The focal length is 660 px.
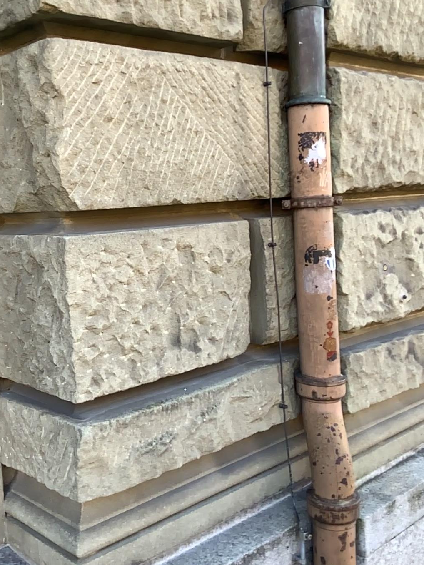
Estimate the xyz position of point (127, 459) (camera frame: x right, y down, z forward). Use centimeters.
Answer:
(-23, 49, 184)

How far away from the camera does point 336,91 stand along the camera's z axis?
2.29m

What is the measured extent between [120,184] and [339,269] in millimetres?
896

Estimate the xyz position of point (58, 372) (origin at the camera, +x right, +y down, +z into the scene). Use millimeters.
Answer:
(-417, 244, 1789)

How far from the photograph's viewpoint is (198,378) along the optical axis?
210 centimetres

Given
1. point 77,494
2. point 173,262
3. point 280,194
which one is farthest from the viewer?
point 280,194

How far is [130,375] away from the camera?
1864 millimetres

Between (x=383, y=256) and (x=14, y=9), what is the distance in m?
1.55

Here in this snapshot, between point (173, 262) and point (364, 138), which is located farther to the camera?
point (364, 138)

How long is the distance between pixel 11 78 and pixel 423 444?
2.07 meters

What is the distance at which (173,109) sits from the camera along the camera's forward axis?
1.92 metres

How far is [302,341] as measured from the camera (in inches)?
90.5

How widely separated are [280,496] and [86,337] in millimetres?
1004

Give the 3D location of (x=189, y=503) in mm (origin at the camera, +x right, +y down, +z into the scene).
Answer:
(-71, 688, 2105)

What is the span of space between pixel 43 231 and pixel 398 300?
4.80ft

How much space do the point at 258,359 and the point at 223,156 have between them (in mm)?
691

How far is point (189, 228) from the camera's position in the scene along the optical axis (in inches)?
78.3

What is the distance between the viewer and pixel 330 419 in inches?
88.1

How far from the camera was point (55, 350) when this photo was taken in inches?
70.4

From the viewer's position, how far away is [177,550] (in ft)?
6.74

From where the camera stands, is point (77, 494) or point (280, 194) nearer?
point (77, 494)

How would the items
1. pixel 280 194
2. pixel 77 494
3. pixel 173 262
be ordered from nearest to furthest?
pixel 77 494 < pixel 173 262 < pixel 280 194
